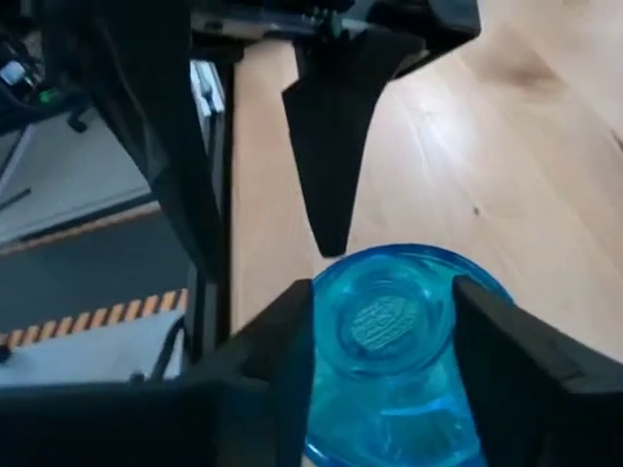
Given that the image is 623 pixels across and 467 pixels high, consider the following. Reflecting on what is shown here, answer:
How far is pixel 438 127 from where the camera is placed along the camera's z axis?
253mm

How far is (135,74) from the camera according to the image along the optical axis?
10.3cm

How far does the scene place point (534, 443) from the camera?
0.066 meters

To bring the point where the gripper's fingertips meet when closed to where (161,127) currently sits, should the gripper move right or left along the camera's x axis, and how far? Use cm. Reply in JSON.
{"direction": "left", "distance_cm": 5.6}

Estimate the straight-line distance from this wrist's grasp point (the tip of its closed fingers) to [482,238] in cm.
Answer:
11.3

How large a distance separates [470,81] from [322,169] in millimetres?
184

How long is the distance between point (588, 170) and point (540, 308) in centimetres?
8.3

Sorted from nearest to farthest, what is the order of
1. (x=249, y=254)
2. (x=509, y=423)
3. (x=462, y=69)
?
(x=509, y=423)
(x=249, y=254)
(x=462, y=69)

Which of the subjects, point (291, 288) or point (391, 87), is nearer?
point (291, 288)

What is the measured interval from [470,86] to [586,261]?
0.141m

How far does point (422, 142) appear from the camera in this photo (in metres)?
0.250

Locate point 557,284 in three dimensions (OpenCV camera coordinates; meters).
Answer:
(0.106, 0.022, 0.175)

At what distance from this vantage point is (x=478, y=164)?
8.92 inches

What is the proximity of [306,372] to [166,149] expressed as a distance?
65 millimetres

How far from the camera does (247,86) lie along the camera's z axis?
351 mm

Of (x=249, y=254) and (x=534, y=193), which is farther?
(x=249, y=254)

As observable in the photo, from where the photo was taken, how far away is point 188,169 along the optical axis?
114mm

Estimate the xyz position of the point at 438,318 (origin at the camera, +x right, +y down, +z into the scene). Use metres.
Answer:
(0.033, 0.022, 0.109)

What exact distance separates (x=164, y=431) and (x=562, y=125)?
253 mm

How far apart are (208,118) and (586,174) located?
0.256 meters

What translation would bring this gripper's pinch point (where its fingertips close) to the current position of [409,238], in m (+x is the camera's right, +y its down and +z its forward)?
(0.031, -0.016, 0.105)

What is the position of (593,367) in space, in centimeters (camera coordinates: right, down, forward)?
(4.2, 2.0, 6.0)

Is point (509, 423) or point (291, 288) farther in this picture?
point (291, 288)

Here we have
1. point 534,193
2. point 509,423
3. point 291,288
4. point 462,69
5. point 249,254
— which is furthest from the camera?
point 462,69

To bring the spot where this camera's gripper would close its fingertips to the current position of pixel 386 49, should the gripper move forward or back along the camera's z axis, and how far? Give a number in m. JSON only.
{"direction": "forward", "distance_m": 0.029}

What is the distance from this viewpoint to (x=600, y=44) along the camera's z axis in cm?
25.2

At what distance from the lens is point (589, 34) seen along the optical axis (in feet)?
0.854
